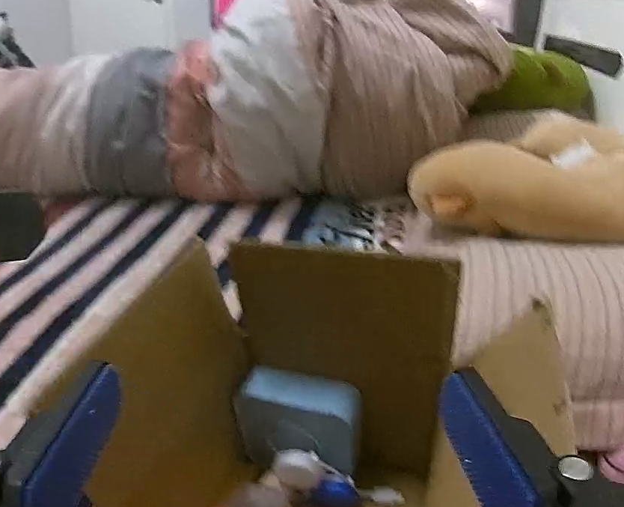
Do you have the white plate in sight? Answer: no
What's nearer the camera in this picture, the surface at (145, 234) or the tan plush toy at pixel (547, 185)? Answer: the tan plush toy at pixel (547, 185)
Locate the open cardboard box with one point. Answer: (345, 320)
